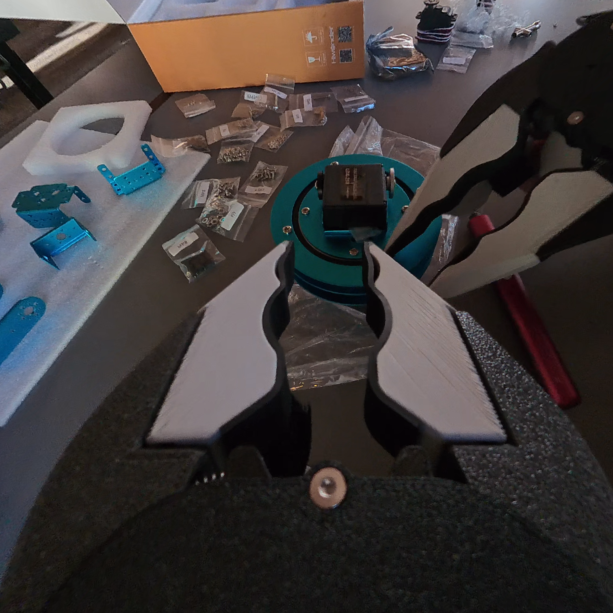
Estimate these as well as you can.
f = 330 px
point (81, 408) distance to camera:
28 cm.
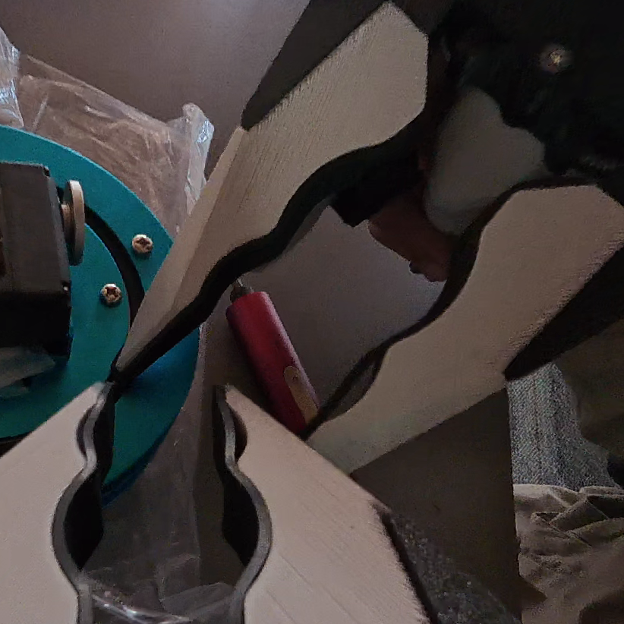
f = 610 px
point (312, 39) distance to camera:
16 cm.
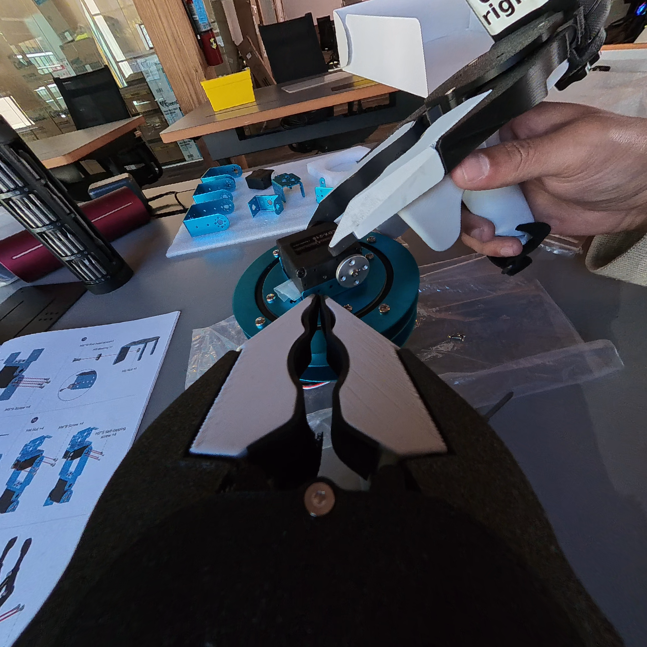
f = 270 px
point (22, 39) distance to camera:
285 cm.
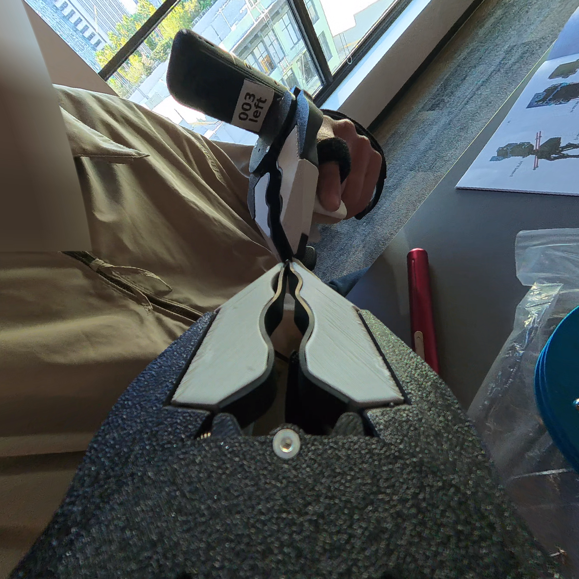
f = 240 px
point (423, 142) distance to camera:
145 cm.
